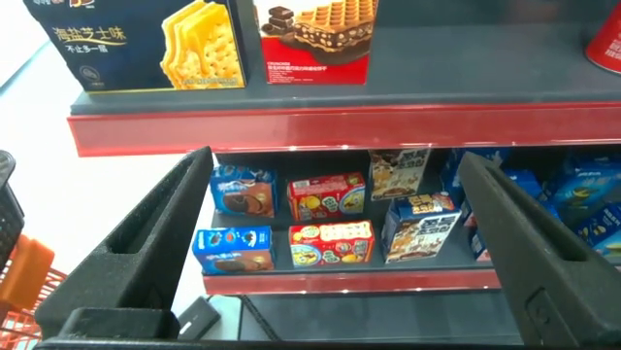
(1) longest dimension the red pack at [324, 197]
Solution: 0.137m
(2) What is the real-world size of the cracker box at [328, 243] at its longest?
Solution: 0.132m
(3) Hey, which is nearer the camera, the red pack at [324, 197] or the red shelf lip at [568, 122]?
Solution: the red shelf lip
